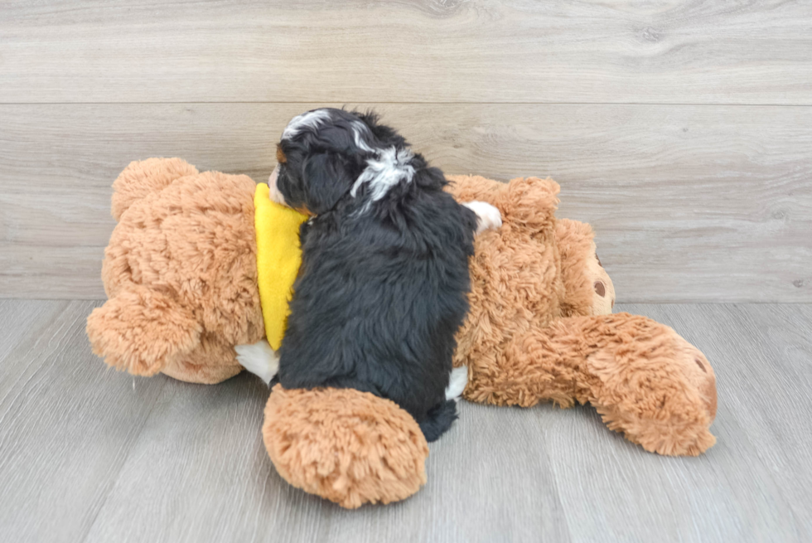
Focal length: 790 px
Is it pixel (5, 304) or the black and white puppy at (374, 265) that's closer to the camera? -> black and white puppy at (374, 265)
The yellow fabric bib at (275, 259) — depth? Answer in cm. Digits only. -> 68.0
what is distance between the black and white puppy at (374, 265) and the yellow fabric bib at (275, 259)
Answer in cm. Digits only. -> 9.9
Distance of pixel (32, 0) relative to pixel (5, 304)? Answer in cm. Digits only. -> 35.3
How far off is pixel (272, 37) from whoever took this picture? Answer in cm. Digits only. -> 76.8
